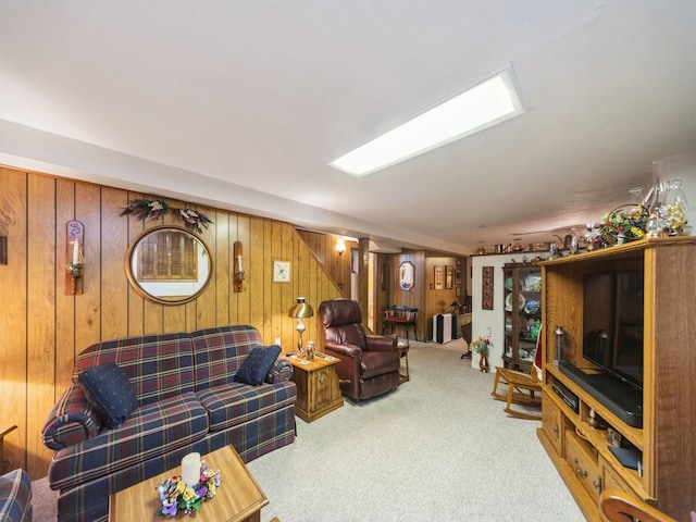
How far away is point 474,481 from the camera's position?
2012 millimetres

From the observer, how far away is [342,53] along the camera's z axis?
111 centimetres

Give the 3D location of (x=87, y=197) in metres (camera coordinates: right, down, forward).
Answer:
(-2.14, -0.52, 2.26)

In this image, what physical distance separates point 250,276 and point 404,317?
4343 millimetres

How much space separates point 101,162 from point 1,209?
2.42 ft

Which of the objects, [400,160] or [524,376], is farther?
[524,376]

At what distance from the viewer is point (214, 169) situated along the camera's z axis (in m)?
2.35

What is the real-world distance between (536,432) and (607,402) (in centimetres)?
125

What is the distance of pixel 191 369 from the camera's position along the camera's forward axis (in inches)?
98.4

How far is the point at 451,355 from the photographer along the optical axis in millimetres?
5441

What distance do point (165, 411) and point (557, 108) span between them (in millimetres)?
3155

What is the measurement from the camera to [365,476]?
2.04 metres

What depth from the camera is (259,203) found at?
3004mm

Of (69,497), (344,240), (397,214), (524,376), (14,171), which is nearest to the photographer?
(69,497)

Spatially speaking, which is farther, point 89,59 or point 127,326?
point 127,326

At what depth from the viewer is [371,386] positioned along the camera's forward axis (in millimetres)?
3283

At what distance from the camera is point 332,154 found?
203cm

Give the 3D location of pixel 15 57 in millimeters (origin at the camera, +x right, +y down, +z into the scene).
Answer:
(-1407, -864, 1167)

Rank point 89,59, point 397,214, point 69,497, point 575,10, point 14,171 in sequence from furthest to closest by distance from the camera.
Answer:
1. point 397,214
2. point 14,171
3. point 69,497
4. point 89,59
5. point 575,10

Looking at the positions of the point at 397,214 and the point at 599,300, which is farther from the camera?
the point at 397,214

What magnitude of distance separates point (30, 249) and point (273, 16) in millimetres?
2486

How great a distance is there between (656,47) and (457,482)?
103 inches

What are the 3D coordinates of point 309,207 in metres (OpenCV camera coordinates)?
(-0.49, -0.68, 3.49)
